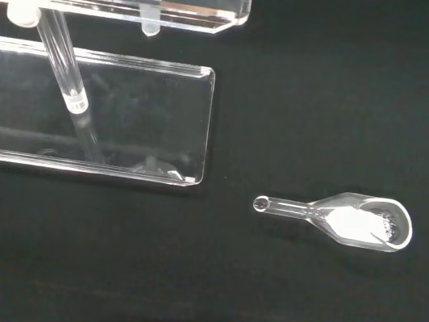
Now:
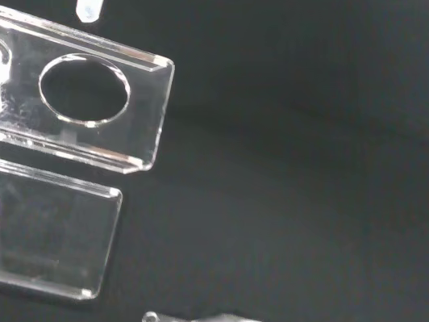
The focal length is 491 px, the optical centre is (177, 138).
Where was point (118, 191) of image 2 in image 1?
[209, 70]
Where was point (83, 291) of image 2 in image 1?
[186, 178]
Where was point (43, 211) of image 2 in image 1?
[133, 100]
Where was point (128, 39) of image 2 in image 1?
out of view
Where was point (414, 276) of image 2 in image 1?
out of view
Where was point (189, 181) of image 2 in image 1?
[292, 49]
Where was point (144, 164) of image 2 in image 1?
[238, 17]
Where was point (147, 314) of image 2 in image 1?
[258, 197]
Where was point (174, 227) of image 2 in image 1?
[278, 103]
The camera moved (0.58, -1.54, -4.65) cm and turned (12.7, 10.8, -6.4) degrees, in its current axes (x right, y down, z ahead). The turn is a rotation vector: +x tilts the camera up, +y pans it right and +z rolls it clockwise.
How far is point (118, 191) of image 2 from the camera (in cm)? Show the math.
Match in image 1: (209, 70)
Lens distortion: small
With the camera's turn undone = (209, 70) rotated by (-12.7, -10.8, 6.4) degrees = (117, 178)
Parallax in y = 178 - 191 = -13 px
Pixels from centre = 178 - 138 = 40 px
Depth = (focal length * move down - pixels from centre * move ahead) / parallax = (491 * (-1.54) - 40 * (-4.65)) / (-13) = (-756.14 - (-186)) / (-13) = -570.14 / (-13) = 43.9 cm
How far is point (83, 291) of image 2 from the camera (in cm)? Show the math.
Match in image 1: (186, 178)
Lens distortion: small
With the camera's turn undone = (186, 178) rotated by (-12.7, -10.8, 6.4) degrees = (80, 289)
Parallax in x = 80 - 83 = -3 px, too small to triangulate
Depth ~ 38.3 cm
